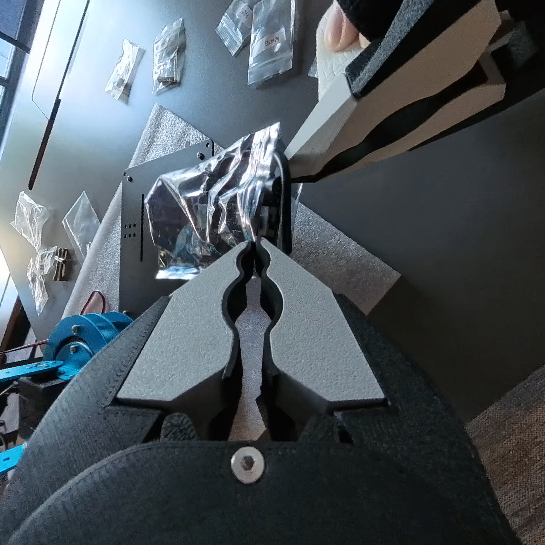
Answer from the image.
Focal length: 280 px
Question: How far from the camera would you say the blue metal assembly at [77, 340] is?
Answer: The camera is 198 millimeters from the blue metal assembly at [77, 340].

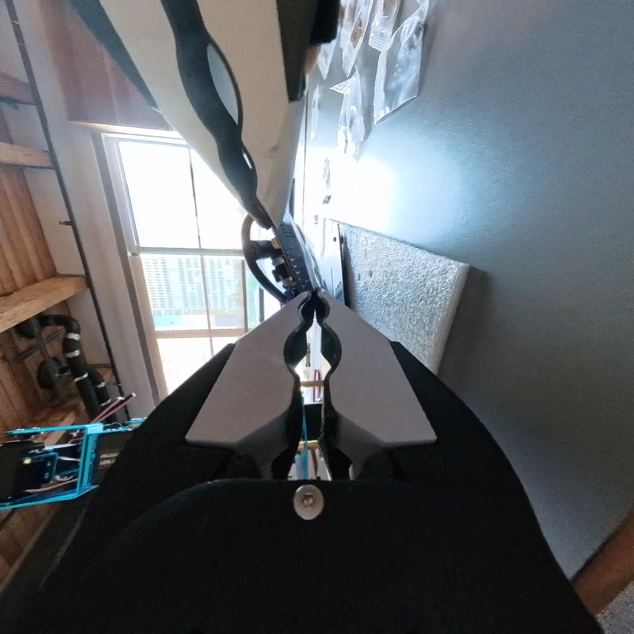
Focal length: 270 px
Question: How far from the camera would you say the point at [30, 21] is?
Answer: The camera is 2126 millimeters from the point at [30, 21].

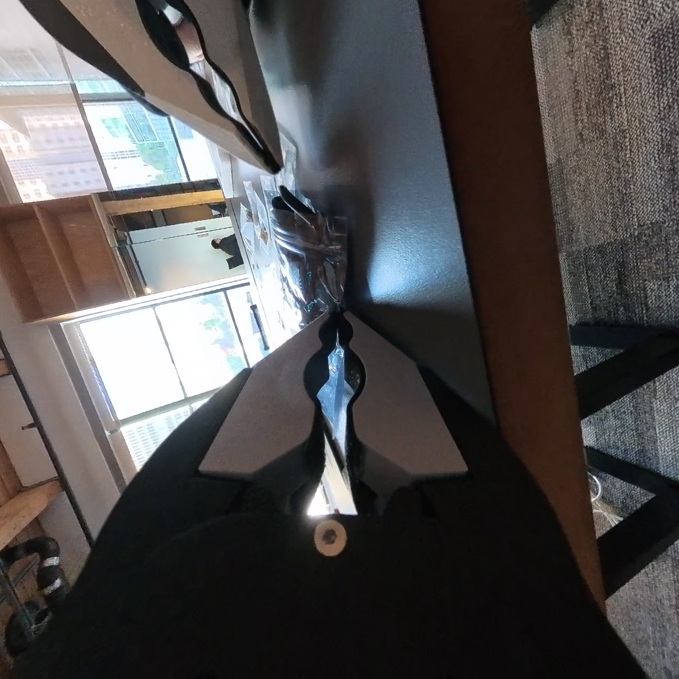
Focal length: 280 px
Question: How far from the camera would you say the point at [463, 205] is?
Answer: The camera is 67 millimeters from the point at [463, 205].

